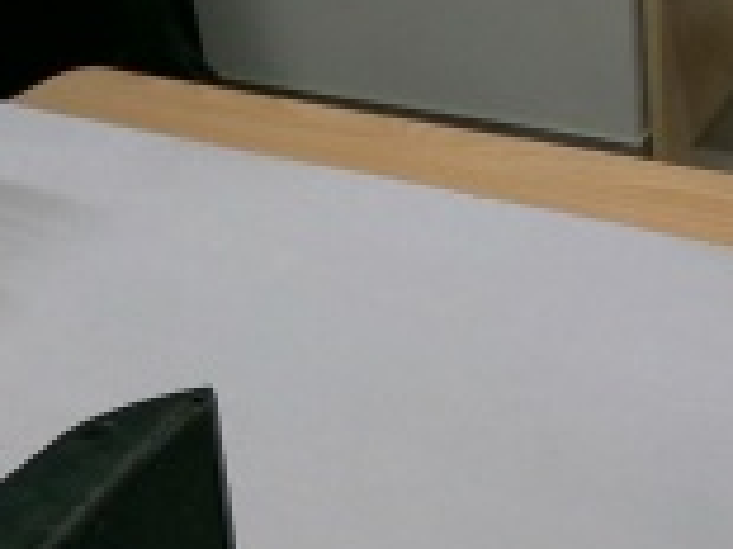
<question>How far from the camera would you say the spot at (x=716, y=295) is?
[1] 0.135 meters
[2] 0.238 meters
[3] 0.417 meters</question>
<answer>[3] 0.417 meters</answer>
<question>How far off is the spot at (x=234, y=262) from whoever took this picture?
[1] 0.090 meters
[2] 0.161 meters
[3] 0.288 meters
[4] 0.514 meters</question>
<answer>[4] 0.514 meters</answer>
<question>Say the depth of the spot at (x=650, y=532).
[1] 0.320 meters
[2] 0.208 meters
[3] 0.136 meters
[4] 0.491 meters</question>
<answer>[1] 0.320 meters</answer>
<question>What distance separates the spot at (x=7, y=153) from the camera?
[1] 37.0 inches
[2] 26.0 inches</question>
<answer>[2] 26.0 inches</answer>
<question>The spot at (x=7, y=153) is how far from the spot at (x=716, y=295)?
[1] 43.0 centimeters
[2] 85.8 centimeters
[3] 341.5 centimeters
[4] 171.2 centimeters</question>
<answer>[1] 43.0 centimeters</answer>
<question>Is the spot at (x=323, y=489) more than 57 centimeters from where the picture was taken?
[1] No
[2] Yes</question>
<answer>[1] No</answer>
